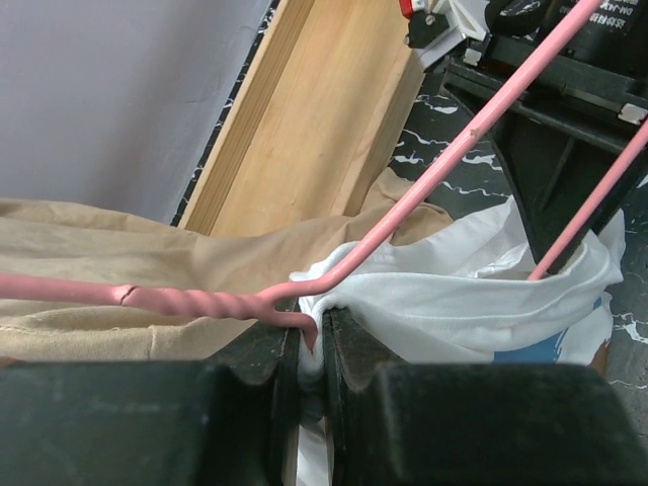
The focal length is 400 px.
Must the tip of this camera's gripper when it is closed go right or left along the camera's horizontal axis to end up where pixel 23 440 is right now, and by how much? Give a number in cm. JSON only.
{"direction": "left", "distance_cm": 2.1}

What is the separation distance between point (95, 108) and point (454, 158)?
1.804 feet

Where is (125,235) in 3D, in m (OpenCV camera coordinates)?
(-0.193, -0.010, 0.397)

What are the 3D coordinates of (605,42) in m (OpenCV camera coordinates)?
(0.130, -0.091, 0.176)

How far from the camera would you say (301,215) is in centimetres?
51.1

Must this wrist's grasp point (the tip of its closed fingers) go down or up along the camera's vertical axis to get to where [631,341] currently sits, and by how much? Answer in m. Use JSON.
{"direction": "down", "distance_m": 0.061}

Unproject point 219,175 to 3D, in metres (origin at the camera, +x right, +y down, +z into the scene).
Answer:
(-0.138, -0.099, 0.563)

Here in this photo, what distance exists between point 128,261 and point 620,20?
13.34 inches

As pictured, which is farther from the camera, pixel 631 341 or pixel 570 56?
pixel 631 341

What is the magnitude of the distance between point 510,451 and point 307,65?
61.1cm

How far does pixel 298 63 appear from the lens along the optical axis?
58.3cm

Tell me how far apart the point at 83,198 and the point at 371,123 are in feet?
1.328

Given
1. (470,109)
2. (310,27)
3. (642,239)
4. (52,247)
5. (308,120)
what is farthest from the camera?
(310,27)

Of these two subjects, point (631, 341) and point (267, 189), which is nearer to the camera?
point (631, 341)

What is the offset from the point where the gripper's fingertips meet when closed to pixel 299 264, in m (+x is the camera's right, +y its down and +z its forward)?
(-0.016, 0.000, 0.251)

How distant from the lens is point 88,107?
1.697 ft

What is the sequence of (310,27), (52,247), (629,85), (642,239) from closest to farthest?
(629,85)
(52,247)
(642,239)
(310,27)

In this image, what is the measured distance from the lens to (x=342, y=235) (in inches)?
15.18

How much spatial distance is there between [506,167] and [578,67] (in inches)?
2.19

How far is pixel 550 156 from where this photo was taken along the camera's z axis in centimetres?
20.0

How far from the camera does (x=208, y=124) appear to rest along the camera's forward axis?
0.649 m

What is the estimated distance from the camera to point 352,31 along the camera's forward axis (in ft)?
1.800

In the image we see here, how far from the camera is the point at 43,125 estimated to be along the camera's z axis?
48.4cm

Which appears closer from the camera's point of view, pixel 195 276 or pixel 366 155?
pixel 195 276

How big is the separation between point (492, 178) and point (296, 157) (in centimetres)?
25.2

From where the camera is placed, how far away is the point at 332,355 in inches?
3.30

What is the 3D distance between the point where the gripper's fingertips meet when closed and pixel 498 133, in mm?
141
